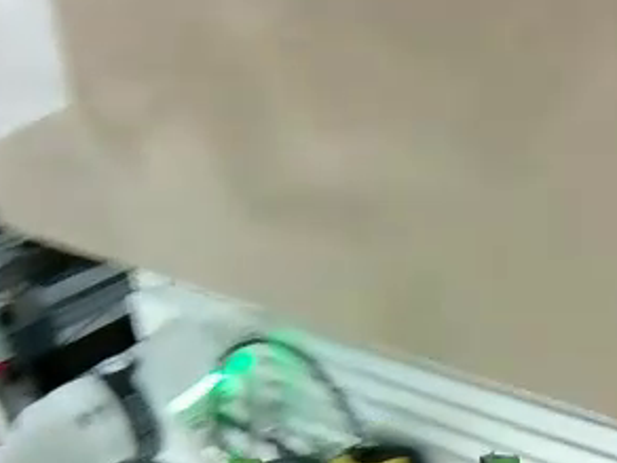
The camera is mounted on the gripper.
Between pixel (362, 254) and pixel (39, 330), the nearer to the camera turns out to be pixel (362, 254).
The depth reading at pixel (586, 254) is 0.359 m.
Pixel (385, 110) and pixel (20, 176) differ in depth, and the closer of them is pixel (385, 110).
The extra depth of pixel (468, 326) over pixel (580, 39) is 0.107 m.
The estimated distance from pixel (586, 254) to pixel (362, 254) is 0.153 m.
